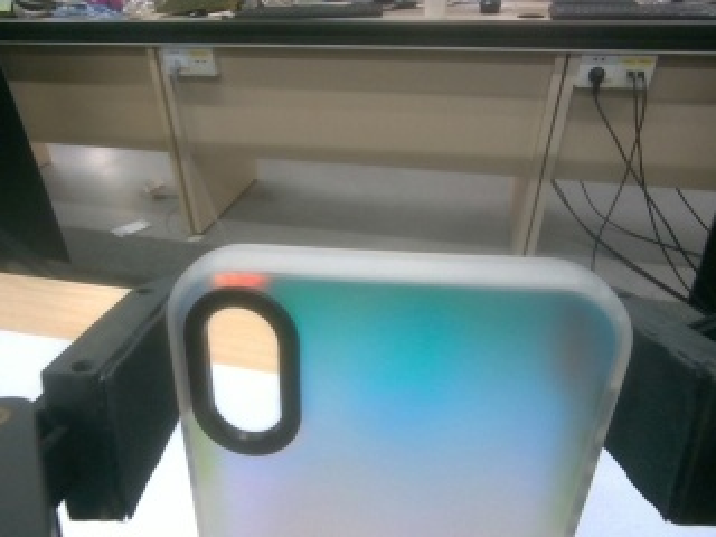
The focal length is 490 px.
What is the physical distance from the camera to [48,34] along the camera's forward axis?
3.539ft

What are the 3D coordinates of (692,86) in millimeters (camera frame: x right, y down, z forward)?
(838, -458, 1261)

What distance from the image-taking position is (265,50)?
1.43 meters

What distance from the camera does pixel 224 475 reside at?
0.08 meters

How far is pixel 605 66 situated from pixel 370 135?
660 millimetres

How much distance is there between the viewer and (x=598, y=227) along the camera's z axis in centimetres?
186.1

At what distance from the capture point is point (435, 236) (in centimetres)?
187.8

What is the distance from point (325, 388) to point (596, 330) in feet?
0.14

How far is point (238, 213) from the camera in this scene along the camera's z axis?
79.03 inches

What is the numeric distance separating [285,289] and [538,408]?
1.76 inches

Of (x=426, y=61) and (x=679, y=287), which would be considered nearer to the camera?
(x=426, y=61)

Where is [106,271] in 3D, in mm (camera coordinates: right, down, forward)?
(-876, 12, 1641)

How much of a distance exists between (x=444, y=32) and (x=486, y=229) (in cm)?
100.7

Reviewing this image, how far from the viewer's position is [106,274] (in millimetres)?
1624

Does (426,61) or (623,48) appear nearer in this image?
(623,48)

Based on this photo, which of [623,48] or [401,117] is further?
[401,117]

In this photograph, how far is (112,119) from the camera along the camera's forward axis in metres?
1.63
